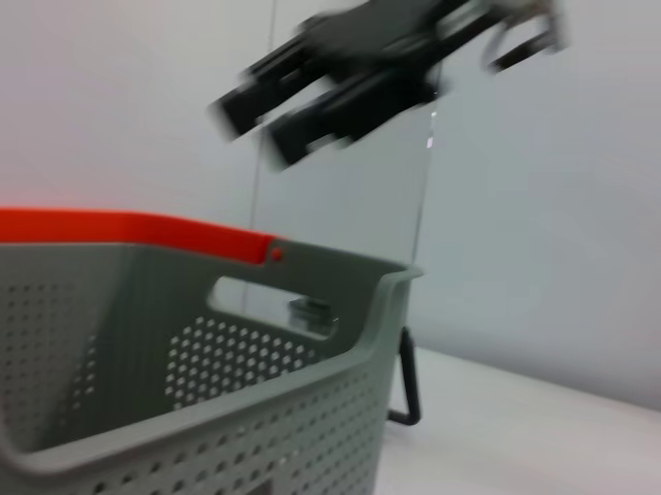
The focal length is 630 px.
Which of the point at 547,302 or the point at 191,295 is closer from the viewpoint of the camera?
the point at 191,295

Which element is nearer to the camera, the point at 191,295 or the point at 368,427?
the point at 368,427

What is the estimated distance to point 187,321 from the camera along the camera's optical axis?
483 mm

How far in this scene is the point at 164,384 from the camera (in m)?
0.49

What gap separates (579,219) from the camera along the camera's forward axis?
86.5 cm

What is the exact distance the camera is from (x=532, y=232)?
2.935ft

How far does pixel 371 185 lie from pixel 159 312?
42.0cm

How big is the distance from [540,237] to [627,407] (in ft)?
0.82

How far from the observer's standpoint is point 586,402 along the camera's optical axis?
30.75 inches

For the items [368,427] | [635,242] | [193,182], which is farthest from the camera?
[635,242]

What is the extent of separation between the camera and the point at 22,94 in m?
0.42

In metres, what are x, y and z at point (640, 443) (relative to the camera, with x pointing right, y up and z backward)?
(0.331, -0.201, -0.663)

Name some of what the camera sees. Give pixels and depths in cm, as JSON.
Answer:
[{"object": "grey-green perforated plastic storage bin", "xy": [208, 414], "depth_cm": 21.0}]

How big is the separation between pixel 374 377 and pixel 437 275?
0.65 m

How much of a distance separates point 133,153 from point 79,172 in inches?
2.02

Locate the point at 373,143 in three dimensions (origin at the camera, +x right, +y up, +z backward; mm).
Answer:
(64, 142, -819)

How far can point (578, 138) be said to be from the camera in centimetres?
85.9

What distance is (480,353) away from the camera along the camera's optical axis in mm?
940
